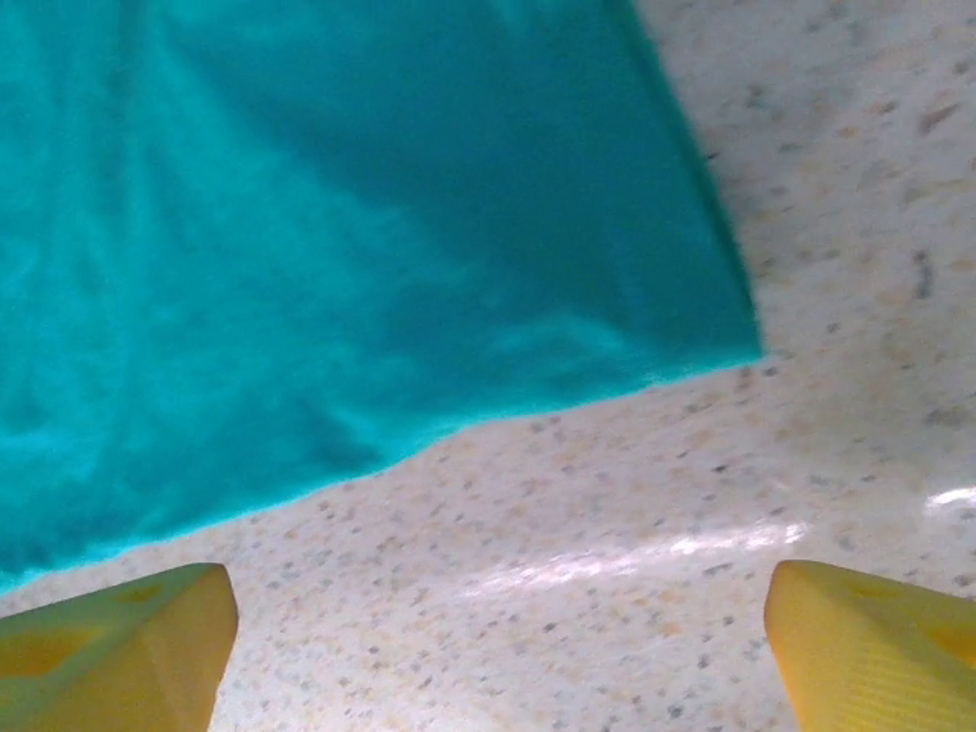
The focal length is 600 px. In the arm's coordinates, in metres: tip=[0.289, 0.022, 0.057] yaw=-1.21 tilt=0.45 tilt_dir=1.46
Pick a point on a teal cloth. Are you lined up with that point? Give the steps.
Teal cloth: pixel (316, 235)
Where the gripper would land: (578, 478)
Offset right in the image ≈ -0.064 m
Offset up in the image ≈ 0.053 m
Image right, in the arm's axes = (cos(yaw), sin(yaw)) = (cos(-1.21), sin(-1.21)) = (0.353, -0.936)
Image up, in the arm's axes = (-sin(yaw), cos(yaw)) = (0.936, 0.353)
Move = offset right × image right + offset up × image up = -0.064 × (0.353, -0.936) + 0.053 × (0.936, 0.353) = (0.027, 0.079) m
Goal = tip + move = (0.289, 0.022) + (0.027, 0.079) = (0.316, 0.101) m
Length of the move = √(0.027² + 0.079²) = 0.083 m
Lined up (within 0.02 m)? 0.083 ≥ 0.02, so no
